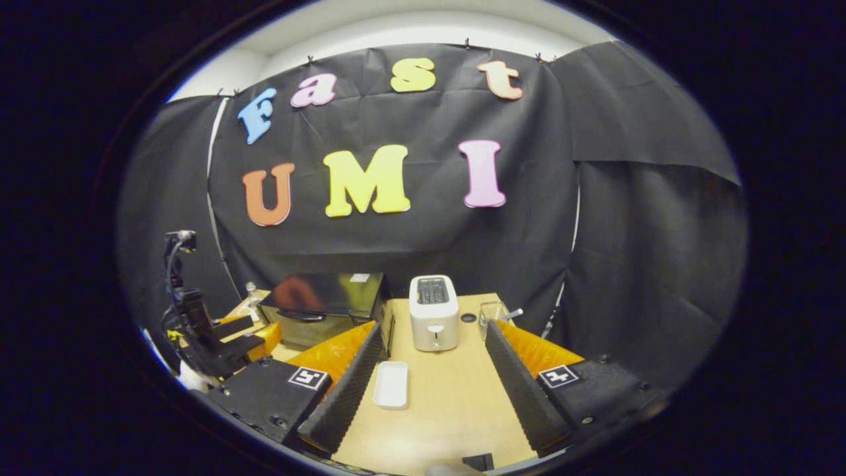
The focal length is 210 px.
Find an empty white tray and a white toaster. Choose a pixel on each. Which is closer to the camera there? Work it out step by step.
Empty white tray: pixel (391, 385), depth ≈ 38.3 cm
White toaster: pixel (433, 320), depth ≈ 47.1 cm
Depths: 38.3 < 47.1
Closer to the camera: empty white tray
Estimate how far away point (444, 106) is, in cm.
71.0
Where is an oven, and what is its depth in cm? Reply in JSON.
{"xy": [324, 305], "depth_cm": 45.0}
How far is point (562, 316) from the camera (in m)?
0.842
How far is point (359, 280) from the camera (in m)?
0.582
